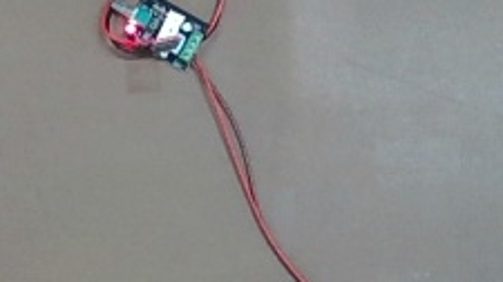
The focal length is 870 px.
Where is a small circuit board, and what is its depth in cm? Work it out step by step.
Location: (164, 27)
Endpoints: (131, 13), (197, 46)
Size in pixels = √((197 − 131)² + (46 − 13)²) = 74 px
Actual size ≈ 4.9 cm
Distance from the camera = focal length × actual size ÷ size in pixels = 870 × 4.9 ÷ 74 = 57.6 cm
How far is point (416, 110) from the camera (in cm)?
59.5
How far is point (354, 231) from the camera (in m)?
0.60
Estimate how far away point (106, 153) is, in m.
0.59
